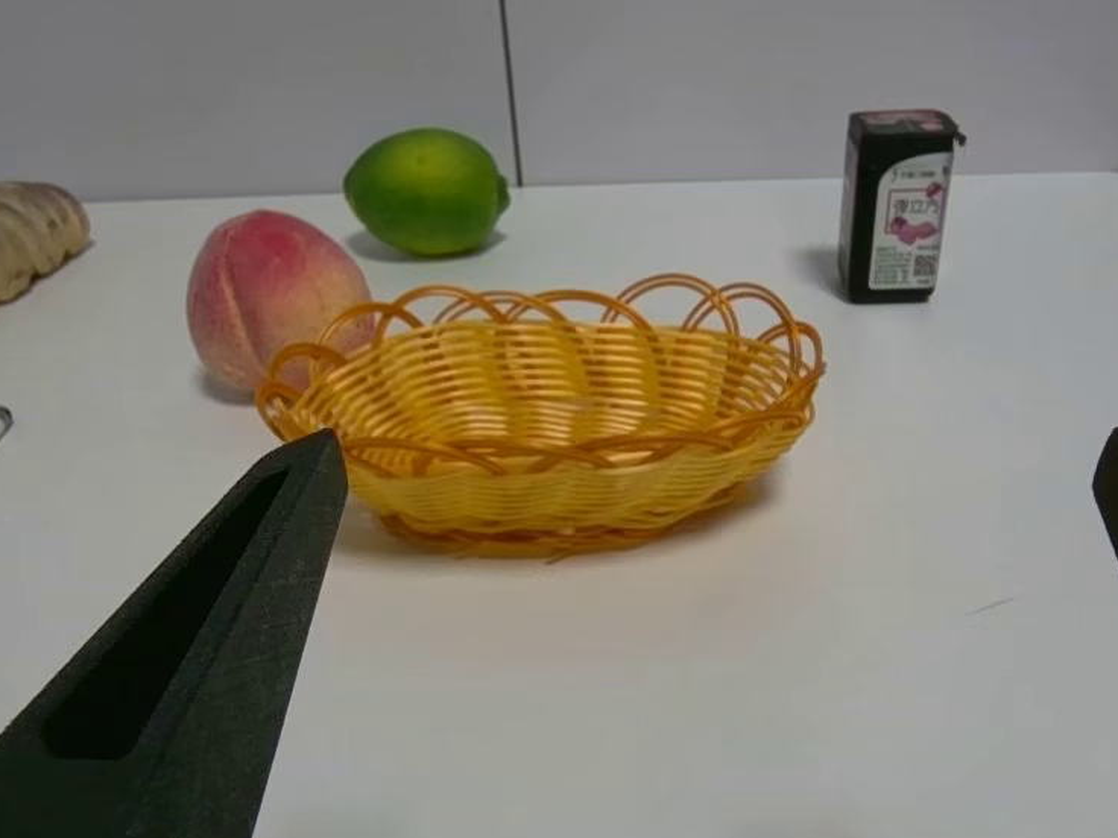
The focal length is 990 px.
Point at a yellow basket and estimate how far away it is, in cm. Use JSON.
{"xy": [606, 410], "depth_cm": 37.3}
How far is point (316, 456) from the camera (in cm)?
11.1
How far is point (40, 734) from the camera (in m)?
0.074
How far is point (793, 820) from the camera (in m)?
0.238
